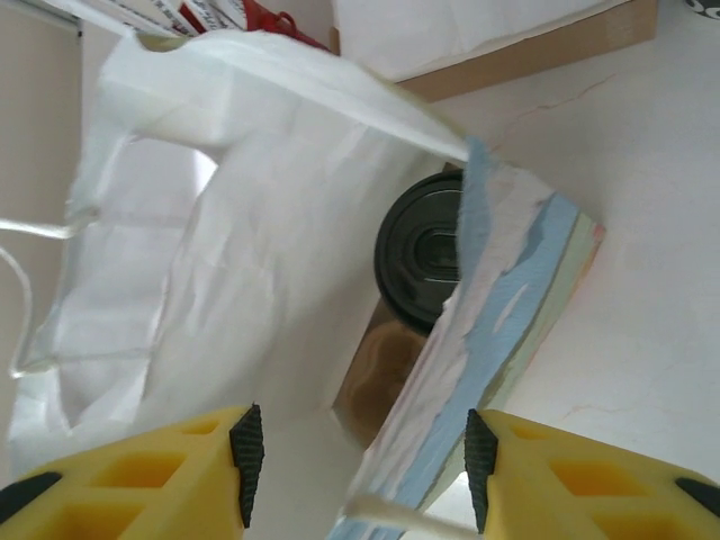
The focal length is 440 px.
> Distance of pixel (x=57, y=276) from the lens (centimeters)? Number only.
72.4
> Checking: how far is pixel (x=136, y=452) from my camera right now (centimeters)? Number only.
7.0
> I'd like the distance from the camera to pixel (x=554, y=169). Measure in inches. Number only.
12.1
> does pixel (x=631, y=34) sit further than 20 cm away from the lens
yes
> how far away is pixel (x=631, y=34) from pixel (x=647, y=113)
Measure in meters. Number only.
0.048
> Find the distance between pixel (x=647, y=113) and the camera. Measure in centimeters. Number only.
27.6
